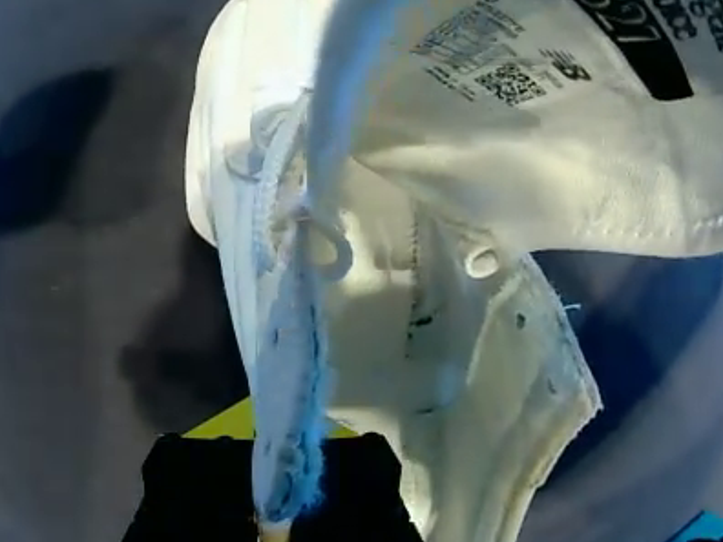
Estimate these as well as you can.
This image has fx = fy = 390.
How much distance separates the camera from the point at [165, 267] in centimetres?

16.7 cm

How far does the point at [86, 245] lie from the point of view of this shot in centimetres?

15.9 cm

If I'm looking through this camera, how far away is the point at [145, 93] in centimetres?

16.3 cm

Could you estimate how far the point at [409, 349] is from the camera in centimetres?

16.9 cm

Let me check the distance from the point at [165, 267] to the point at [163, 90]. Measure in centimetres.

9.4 cm

